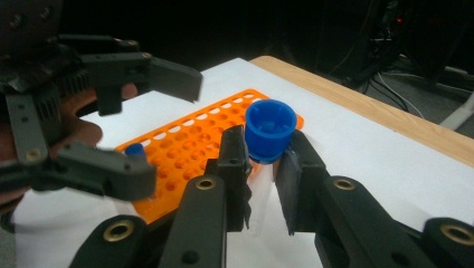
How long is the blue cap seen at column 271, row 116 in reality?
0.8 inches
